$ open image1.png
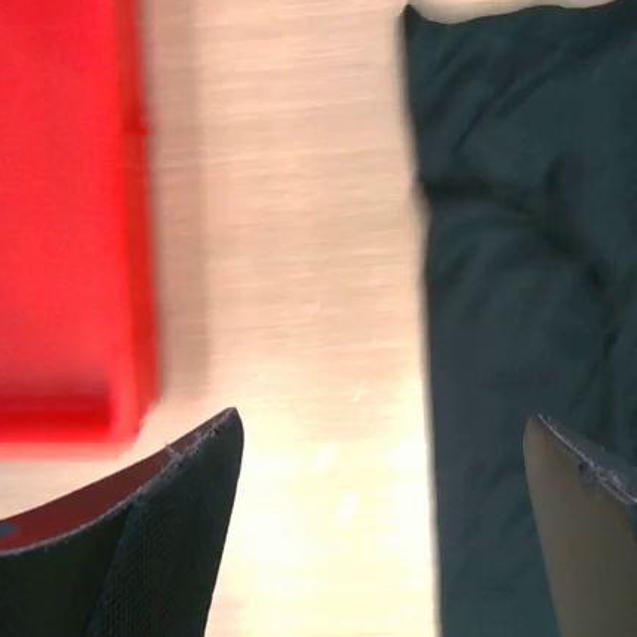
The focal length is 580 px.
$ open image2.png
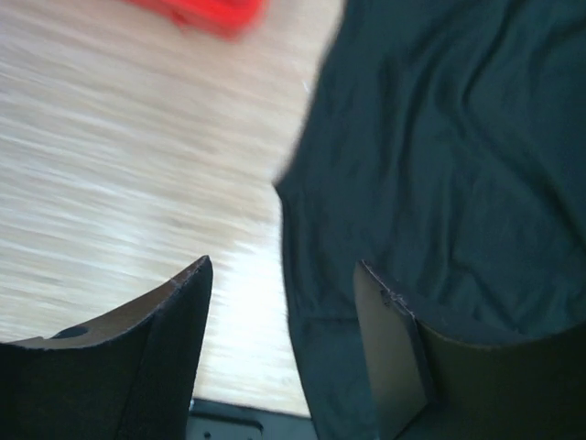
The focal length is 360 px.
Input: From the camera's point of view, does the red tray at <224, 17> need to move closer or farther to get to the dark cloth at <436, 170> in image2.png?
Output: farther
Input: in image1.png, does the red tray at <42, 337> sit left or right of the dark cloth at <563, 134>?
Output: left
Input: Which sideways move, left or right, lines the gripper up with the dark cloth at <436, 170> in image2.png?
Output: right
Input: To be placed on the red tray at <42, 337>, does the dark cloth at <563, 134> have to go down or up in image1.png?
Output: down
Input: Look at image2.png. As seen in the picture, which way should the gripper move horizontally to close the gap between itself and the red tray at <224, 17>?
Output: left
